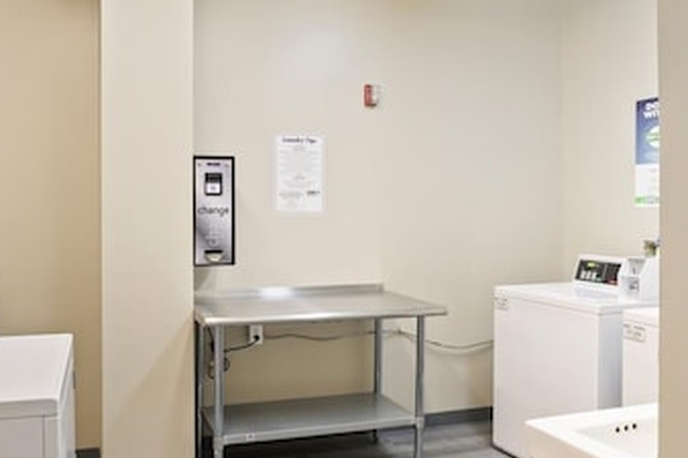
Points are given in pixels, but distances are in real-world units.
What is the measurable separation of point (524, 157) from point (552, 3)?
1.02m

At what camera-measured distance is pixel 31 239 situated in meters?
2.57

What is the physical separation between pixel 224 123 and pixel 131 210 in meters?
0.78

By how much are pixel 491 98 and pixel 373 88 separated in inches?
32.9

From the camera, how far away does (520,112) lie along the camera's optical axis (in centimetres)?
387

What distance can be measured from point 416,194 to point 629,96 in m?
1.29

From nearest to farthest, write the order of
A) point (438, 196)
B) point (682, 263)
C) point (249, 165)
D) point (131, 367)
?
point (682, 263), point (131, 367), point (249, 165), point (438, 196)

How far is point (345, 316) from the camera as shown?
2.67 m

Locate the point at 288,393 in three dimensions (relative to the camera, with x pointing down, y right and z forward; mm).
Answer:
(925, -338, 3179)

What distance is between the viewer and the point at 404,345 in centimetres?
349

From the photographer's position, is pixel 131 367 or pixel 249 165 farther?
pixel 249 165

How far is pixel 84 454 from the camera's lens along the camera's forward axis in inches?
106

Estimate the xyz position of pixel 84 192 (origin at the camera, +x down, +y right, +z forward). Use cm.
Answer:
(-19, -133, 268)

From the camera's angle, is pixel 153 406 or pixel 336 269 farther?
pixel 336 269

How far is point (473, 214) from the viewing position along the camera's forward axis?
3739mm

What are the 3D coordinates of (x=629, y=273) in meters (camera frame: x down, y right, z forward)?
(0.22, 1.36, 3.13)

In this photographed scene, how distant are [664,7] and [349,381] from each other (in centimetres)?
272

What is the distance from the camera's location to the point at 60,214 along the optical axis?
2630 mm

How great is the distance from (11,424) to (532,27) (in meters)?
3.74

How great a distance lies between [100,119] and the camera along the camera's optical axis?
2.44 meters

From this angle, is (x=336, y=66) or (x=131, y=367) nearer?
(x=131, y=367)

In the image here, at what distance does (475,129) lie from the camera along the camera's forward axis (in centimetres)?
373

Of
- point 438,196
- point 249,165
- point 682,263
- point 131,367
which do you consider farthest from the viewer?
point 438,196
